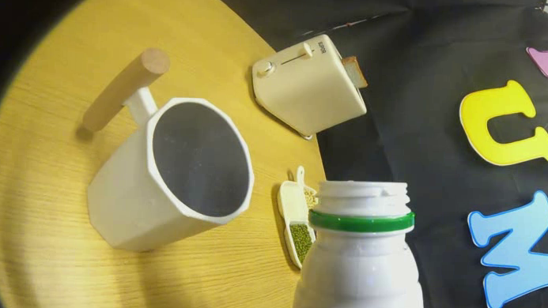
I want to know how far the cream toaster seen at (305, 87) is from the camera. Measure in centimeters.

41.1 cm

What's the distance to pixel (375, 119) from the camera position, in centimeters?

70.3 cm

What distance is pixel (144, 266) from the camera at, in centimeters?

16.5 cm

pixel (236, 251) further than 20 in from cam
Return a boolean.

false

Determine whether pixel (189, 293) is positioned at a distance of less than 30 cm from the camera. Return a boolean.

true

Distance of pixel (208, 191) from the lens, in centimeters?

15.5 cm

